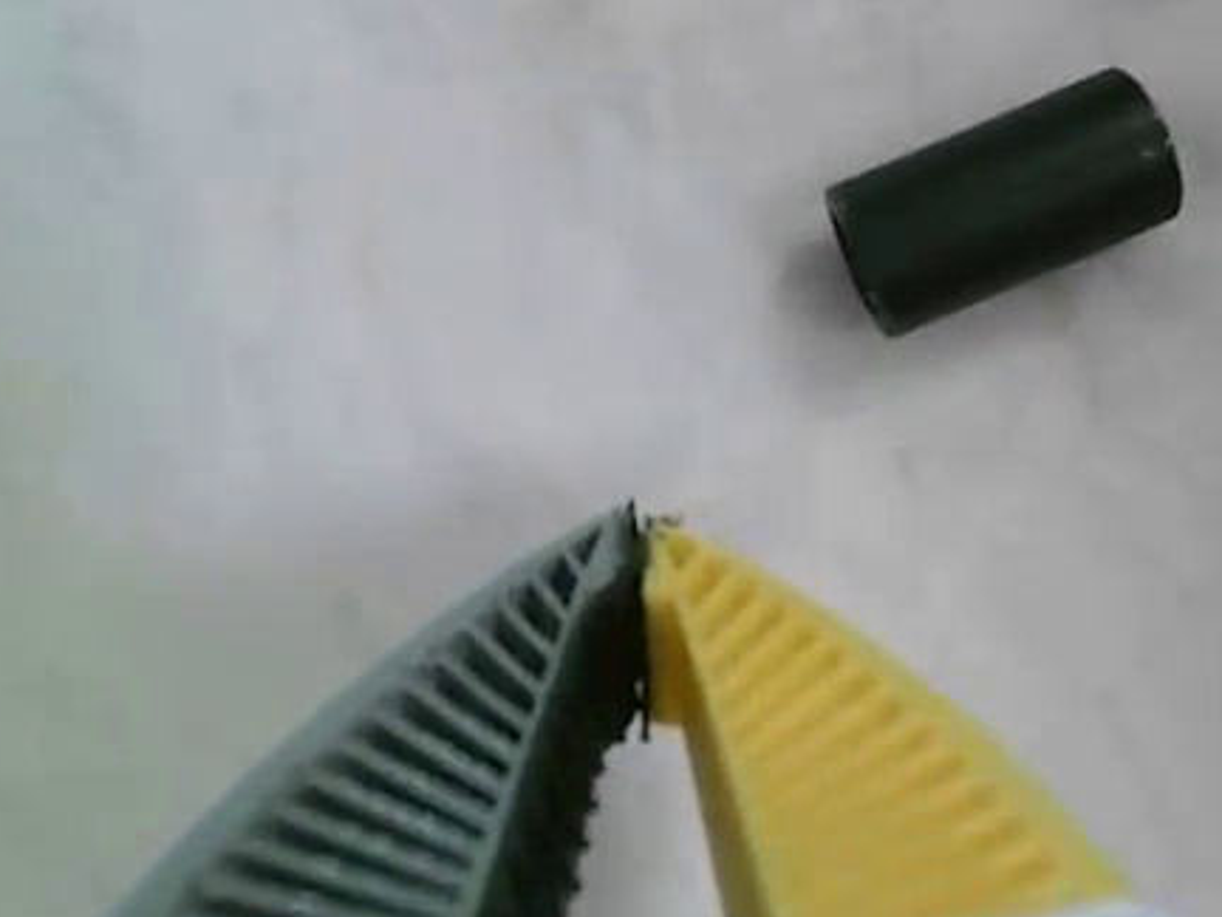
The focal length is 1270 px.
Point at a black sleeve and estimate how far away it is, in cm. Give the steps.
Location: (1008, 199)
Edges: (847, 268), (1170, 132)
Size in the image = sqrt((1170 - 847)**2 + (268 - 132)**2) = 350 px
Actual size ~ 3.6 cm
Depth = focal length * actual size / size in the image = 1270 * 3.6 / 350 = 13.1 cm
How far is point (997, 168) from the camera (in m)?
0.14
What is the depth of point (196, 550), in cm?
14.8
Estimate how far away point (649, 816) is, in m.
0.14
